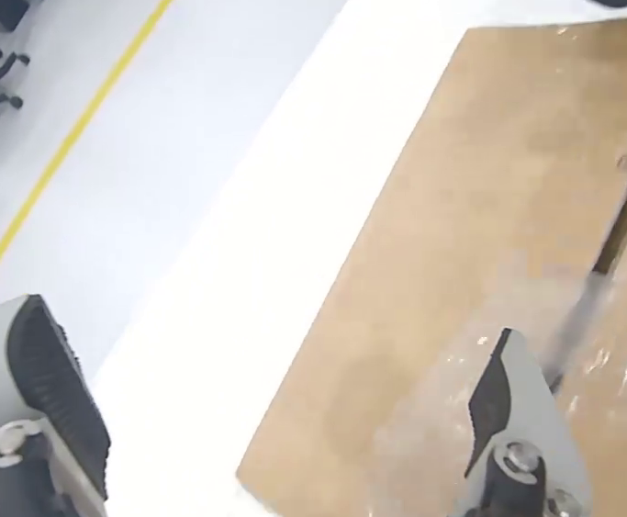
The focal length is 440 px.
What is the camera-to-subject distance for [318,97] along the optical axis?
560 millimetres

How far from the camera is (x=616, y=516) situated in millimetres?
164

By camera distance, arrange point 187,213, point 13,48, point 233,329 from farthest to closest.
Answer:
point 13,48 > point 187,213 > point 233,329

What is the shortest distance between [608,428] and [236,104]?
5.243ft

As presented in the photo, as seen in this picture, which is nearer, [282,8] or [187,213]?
[187,213]

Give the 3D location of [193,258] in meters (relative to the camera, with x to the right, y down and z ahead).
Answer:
(-0.151, 0.000, 0.547)

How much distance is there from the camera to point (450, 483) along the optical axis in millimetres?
191

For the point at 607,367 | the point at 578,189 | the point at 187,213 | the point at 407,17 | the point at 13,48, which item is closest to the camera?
the point at 607,367

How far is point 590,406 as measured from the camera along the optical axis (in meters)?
0.185

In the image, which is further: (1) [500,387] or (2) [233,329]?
(2) [233,329]

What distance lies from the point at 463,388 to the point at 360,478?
0.067 meters

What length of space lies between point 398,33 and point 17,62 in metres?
3.011

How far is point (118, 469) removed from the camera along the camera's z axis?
0.469 metres

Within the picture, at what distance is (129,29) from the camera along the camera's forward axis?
85.22 inches

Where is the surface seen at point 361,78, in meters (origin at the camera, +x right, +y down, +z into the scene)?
(0.055, -0.208, 0.542)

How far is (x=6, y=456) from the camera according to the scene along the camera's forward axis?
6.9 cm

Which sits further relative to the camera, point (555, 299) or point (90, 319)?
point (90, 319)

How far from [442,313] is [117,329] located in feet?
4.609

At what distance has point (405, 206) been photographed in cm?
26.2

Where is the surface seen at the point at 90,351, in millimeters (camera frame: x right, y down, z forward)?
(-775, 317, 1436)

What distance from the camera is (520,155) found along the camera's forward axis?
24.5 centimetres

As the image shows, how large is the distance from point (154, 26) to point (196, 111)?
28.03 inches

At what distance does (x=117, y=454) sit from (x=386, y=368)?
0.409 m
